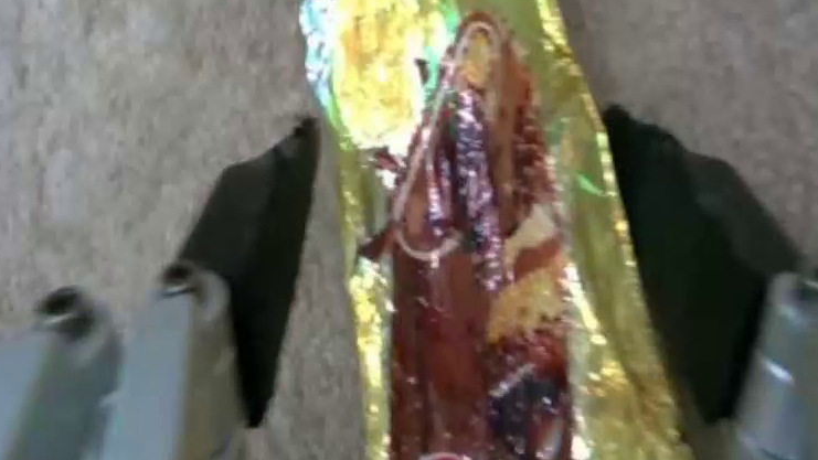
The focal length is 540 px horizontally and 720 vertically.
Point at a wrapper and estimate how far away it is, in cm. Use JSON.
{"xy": [519, 394], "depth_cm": 11.2}
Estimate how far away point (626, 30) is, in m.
0.120
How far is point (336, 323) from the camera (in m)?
0.142
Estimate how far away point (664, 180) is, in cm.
9.7
